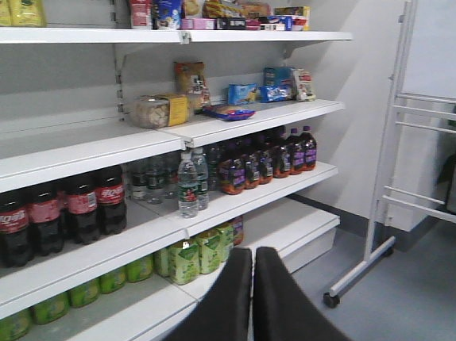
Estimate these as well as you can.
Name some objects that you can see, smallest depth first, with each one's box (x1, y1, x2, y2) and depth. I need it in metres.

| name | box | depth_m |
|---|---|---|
| dark soda bottle | [27, 182, 64, 256] | 1.050 |
| dark soda bottle | [66, 172, 99, 244] | 1.081 |
| dark soda bottle | [95, 165, 126, 235] | 1.135 |
| clear plastic water bottle | [178, 151, 199, 218] | 1.256 |
| clear plastic water bottle | [192, 148, 209, 210] | 1.277 |
| blue snack package | [203, 105, 255, 121] | 1.332 |
| clear plastic water bottle | [146, 155, 165, 204] | 1.414 |
| clear plastic water bottle | [164, 151, 180, 199] | 1.444 |
| dark soda bottle | [218, 141, 245, 195] | 1.445 |
| dark soda bottle | [241, 137, 260, 190] | 1.498 |
| dark soda bottle | [254, 133, 273, 185] | 1.561 |
| blue snack package | [228, 83, 257, 105] | 1.613 |
| dark soda bottle | [286, 128, 305, 175] | 1.652 |
| dark soda bottle | [299, 125, 317, 171] | 1.699 |
| blue snack package | [260, 85, 292, 103] | 1.729 |

